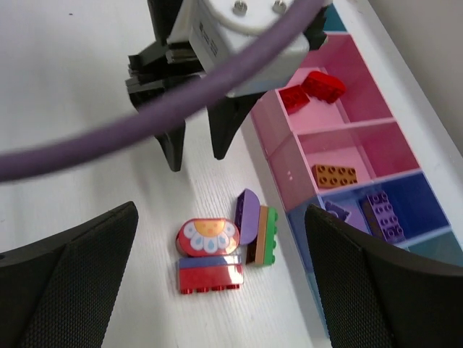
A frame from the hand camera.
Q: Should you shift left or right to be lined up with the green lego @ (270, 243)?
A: right
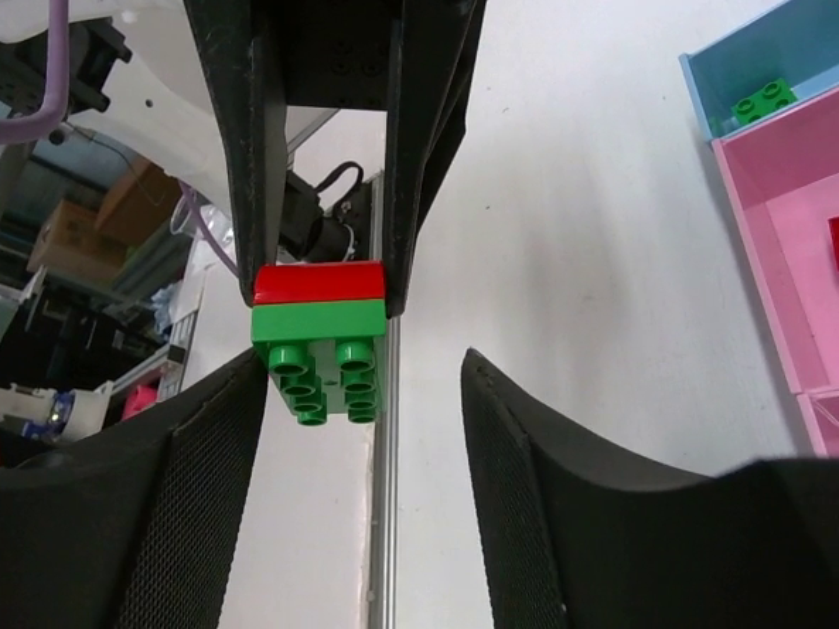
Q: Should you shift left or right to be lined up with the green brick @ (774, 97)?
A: right
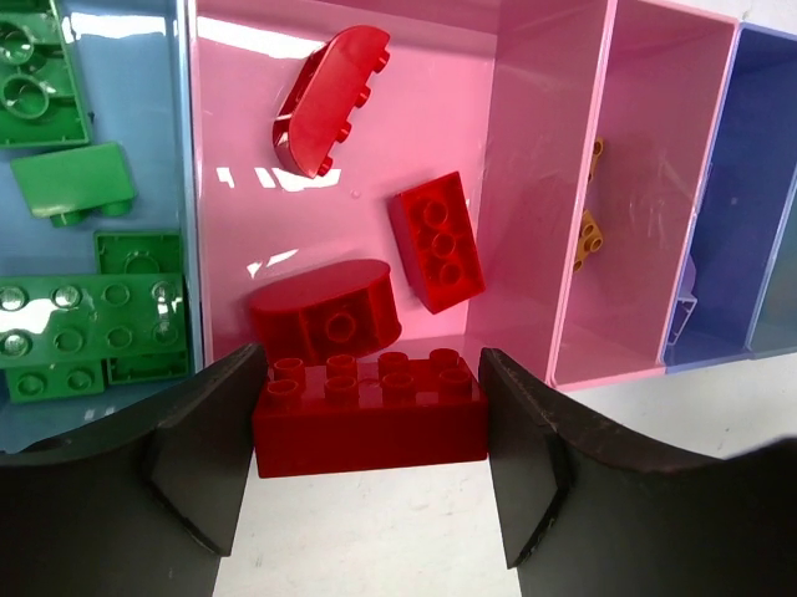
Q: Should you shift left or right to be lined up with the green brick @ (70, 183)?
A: left
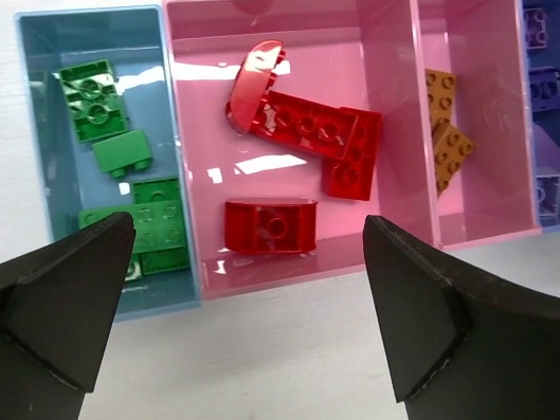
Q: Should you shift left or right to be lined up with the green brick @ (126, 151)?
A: left
